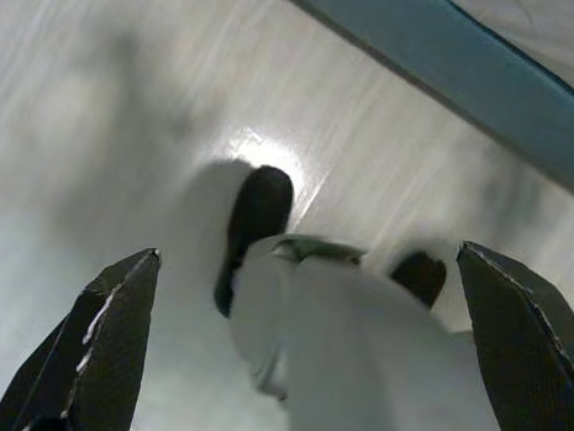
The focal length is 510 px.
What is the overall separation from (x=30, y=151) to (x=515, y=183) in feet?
2.04

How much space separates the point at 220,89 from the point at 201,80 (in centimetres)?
2.5

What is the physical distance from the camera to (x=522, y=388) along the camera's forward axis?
0.284 ft

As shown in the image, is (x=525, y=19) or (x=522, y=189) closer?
(x=525, y=19)

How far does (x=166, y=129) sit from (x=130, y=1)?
158 millimetres

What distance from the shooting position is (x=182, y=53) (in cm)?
59.6

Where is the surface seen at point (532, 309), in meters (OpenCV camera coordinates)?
(0.041, 0.016, 0.086)

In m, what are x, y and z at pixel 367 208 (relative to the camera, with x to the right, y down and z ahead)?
(0.103, -0.010, 0.649)

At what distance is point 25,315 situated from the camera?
2.054 ft

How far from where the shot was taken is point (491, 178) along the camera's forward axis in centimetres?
66.2

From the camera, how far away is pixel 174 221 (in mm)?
628

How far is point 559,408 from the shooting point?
76 millimetres

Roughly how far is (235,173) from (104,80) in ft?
0.64

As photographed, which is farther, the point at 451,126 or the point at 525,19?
the point at 451,126

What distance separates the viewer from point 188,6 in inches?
23.16

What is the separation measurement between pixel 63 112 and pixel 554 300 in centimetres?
61.5

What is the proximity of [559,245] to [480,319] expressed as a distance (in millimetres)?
669

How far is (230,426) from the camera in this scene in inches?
26.44

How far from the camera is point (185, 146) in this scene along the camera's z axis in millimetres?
615

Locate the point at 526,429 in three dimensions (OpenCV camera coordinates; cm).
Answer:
(3.9, 3.5, 8.5)
